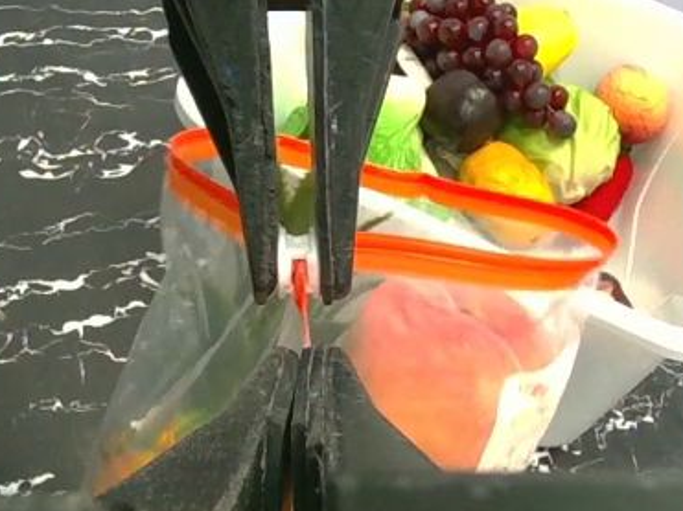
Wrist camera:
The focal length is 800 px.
Query: Tell me the distance from the viewpoint to the spot at pixel (337, 291). Give it in mm. A rough figure will do.
Result: approx. 170 millimetres
Query: What's the distance from my viewpoint to the spot at pixel (485, 4)? Give it in mm. A rough figure will do.
Result: approx. 632 millimetres
Query: depth of the spot at pixel (376, 70)
Give it in mm. A rough figure will do.
Result: approx. 154 millimetres
